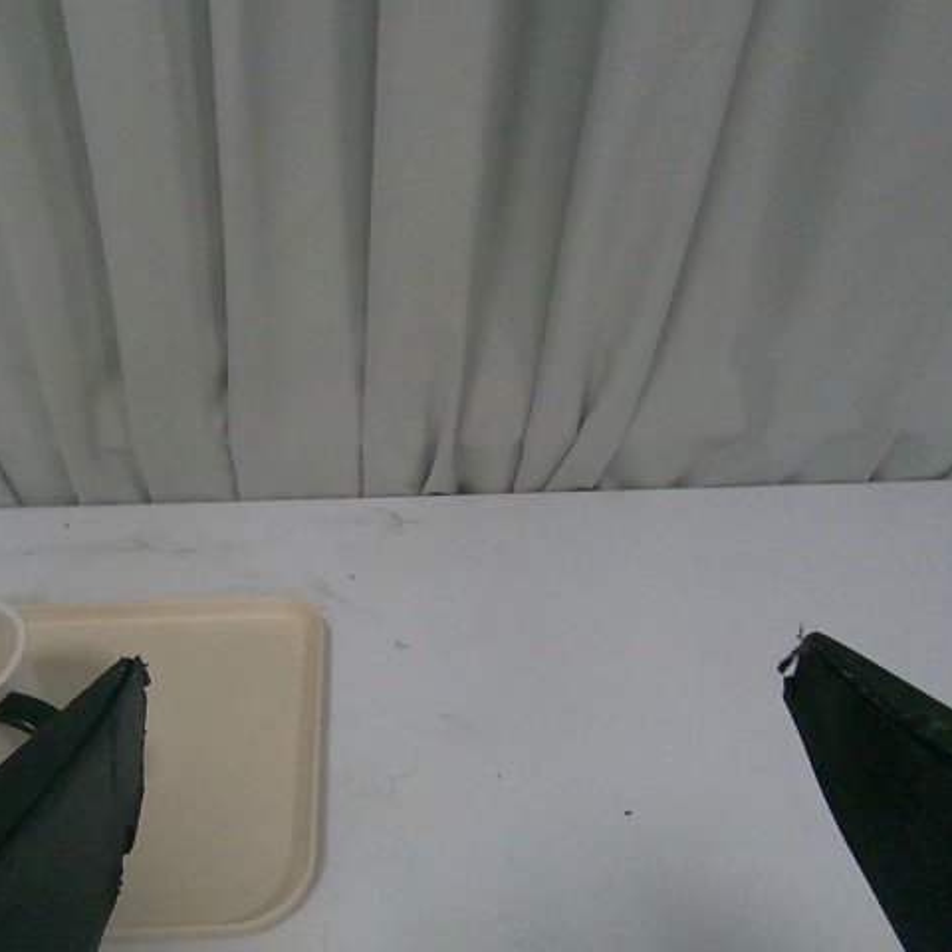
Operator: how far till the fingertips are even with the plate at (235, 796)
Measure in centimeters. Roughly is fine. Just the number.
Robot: 19
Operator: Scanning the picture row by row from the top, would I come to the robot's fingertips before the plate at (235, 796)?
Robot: yes
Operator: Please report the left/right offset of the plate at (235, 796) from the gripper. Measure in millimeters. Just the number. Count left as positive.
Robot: 77
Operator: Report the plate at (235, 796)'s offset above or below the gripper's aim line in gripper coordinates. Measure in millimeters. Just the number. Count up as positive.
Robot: -263
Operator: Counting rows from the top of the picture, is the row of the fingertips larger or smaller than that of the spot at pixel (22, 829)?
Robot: smaller
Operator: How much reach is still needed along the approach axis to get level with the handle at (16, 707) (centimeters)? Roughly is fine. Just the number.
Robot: 17
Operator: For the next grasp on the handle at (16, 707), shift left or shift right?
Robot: left
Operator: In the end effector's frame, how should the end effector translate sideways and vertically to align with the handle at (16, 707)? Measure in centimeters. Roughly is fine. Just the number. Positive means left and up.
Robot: [16, -18]
